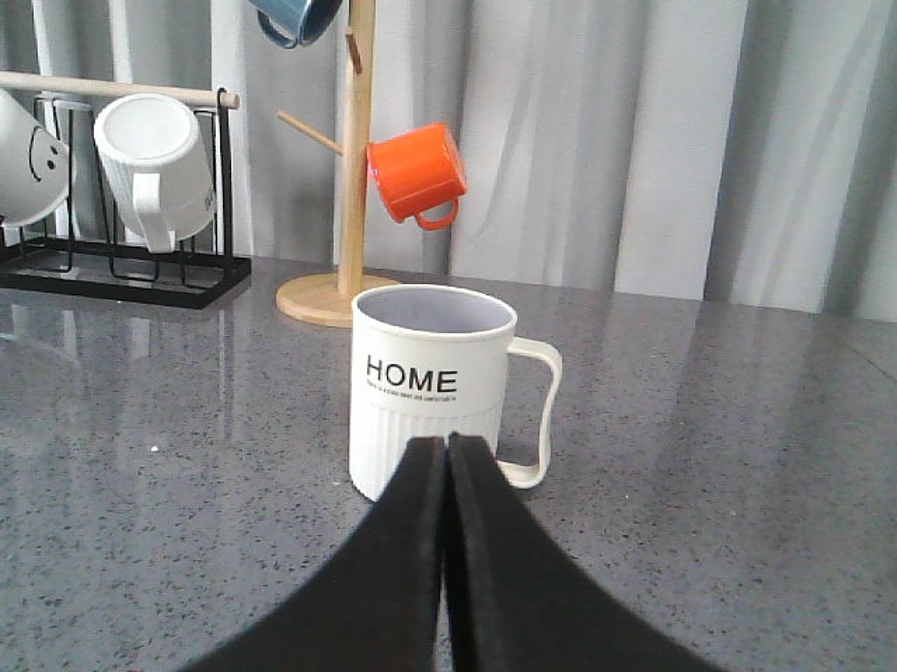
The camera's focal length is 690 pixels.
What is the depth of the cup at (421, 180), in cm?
60.2
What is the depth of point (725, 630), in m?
0.29
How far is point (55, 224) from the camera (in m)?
0.72
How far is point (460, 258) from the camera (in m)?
0.78
